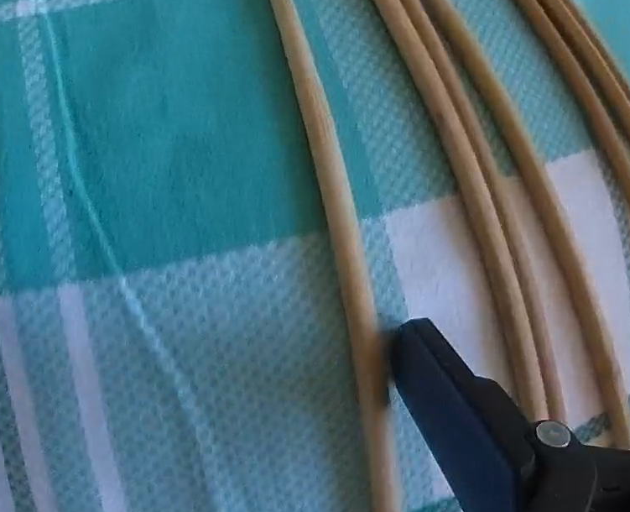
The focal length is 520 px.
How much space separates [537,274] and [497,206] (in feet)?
0.073

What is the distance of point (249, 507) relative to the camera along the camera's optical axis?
4.39 inches

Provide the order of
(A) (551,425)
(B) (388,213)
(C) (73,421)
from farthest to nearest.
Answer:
(B) (388,213)
(C) (73,421)
(A) (551,425)

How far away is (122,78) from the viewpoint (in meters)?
0.113

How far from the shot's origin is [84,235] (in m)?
0.108

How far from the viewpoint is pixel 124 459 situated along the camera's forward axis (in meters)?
0.106

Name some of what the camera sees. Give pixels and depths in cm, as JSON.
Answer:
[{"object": "teal checked tablecloth", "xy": [10, 91], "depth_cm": 10.6}]

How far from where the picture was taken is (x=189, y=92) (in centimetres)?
11.6

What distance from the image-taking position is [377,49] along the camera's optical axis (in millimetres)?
129

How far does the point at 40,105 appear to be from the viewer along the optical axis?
0.352 ft

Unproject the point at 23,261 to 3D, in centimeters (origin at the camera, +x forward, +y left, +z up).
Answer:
(10.4, 6.5, -0.3)

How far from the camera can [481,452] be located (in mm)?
83

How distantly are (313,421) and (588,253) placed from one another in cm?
9.1

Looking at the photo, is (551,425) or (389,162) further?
(389,162)

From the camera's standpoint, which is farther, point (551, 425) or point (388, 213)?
point (388, 213)

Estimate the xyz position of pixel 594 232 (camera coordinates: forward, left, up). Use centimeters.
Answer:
(13.9, -8.5, 0.4)

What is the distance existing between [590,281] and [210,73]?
0.120m

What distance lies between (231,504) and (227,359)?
3.5cm
